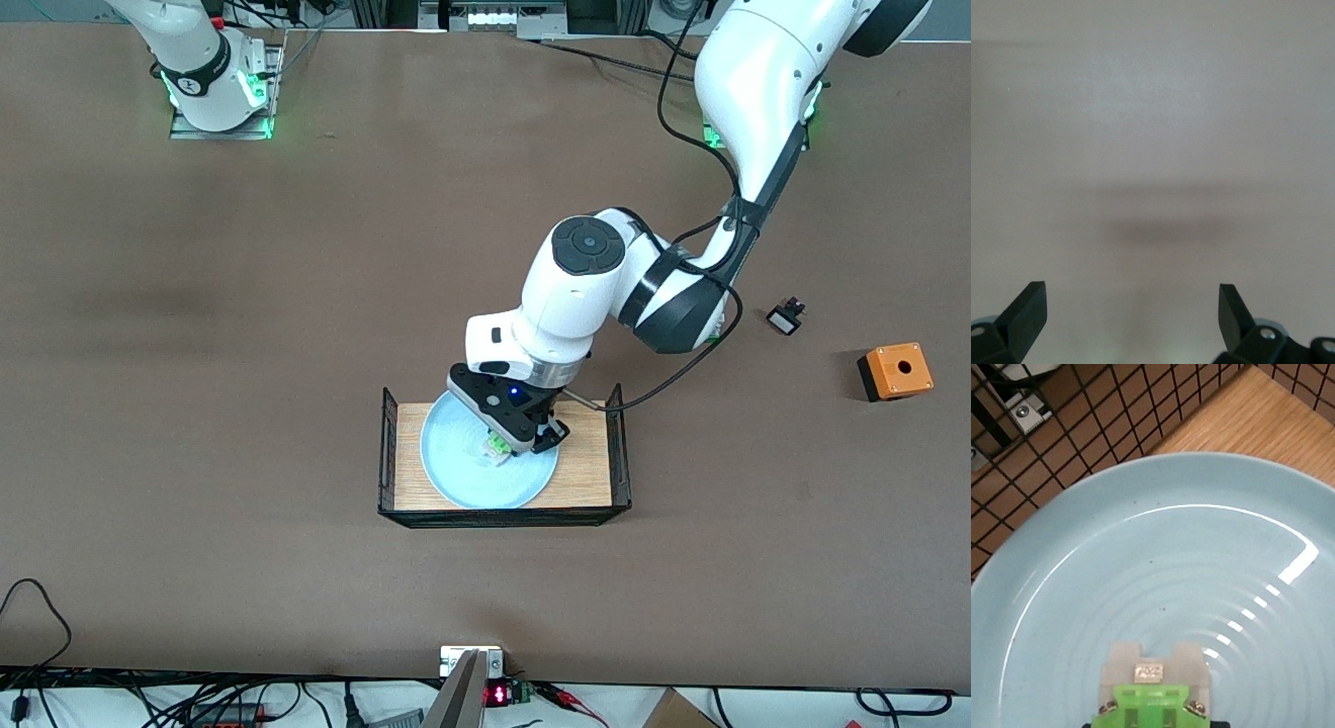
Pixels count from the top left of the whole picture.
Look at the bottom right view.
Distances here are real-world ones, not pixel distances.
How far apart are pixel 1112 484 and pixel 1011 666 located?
0.083 metres

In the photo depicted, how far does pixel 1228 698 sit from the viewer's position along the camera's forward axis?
0.544 ft

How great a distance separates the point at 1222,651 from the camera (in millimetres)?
173

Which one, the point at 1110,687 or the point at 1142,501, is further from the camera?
the point at 1142,501

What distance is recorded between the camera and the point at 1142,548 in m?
0.187

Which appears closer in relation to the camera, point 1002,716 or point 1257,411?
point 1002,716

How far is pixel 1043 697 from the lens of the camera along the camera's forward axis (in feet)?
0.572

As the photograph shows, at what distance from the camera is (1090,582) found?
0.186m

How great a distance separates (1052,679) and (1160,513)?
82 mm

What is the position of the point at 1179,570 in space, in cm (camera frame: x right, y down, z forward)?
(1.1, 1.0, 18.4)

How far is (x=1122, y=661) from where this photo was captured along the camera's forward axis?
0.151m

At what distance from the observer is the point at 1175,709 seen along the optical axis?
13.5cm

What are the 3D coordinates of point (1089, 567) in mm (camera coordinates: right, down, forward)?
(-26, 9, 187)

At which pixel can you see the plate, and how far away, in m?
(1328, 645), 0.165 m

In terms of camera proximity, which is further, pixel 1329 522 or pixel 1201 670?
pixel 1329 522

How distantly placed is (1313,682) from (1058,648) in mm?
103

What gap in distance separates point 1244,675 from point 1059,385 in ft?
1.192

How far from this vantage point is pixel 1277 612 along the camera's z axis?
0.173 meters
